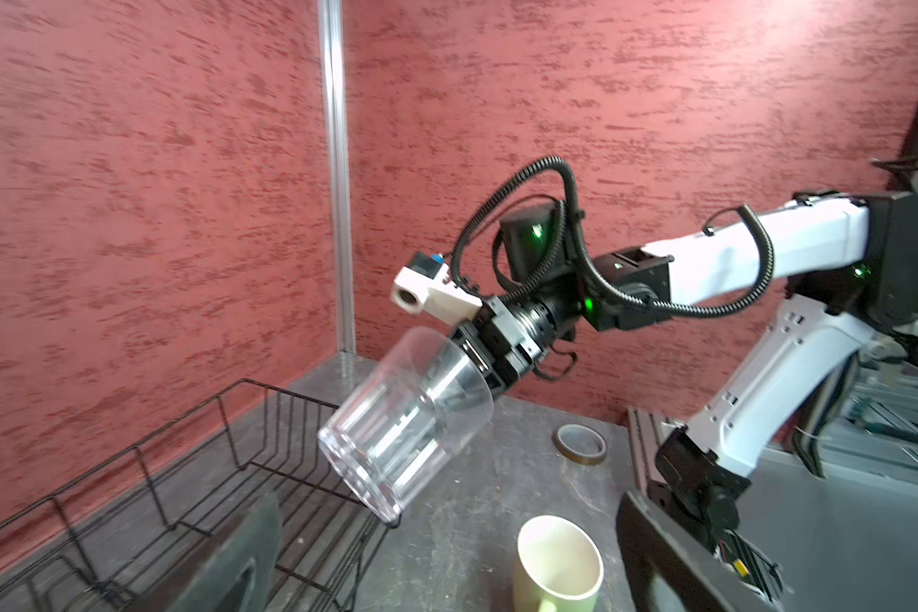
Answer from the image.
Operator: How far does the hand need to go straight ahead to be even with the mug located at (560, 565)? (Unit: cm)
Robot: 16.0 centimeters
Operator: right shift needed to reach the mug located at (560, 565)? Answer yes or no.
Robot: yes
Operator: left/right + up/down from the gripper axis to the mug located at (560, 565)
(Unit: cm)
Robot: right 12.3 centimeters and down 31.5 centimeters
